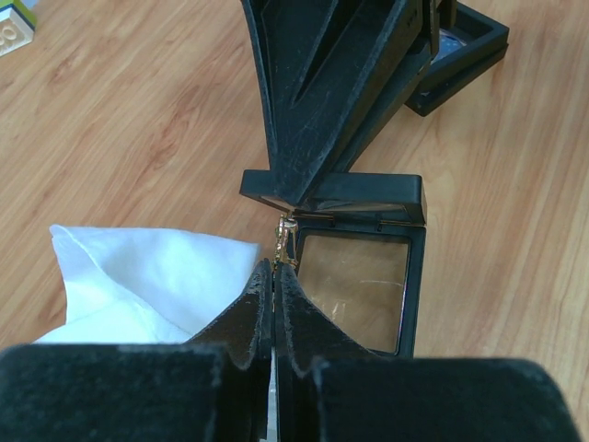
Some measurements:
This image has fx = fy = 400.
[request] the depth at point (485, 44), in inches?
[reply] 9
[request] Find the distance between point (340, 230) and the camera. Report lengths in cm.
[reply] 21
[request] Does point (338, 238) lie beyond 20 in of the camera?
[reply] No
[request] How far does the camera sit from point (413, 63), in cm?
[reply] 15
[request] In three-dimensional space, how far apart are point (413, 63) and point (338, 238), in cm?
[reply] 10
